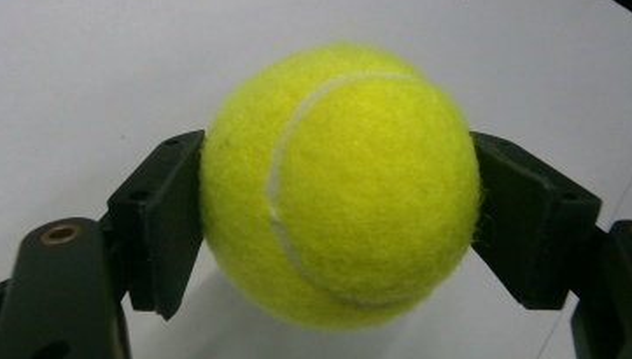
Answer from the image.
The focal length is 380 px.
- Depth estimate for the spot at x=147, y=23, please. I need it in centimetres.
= 20.0
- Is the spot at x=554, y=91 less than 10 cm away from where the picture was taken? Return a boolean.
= false
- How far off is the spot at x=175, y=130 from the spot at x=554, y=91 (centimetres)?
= 22.7
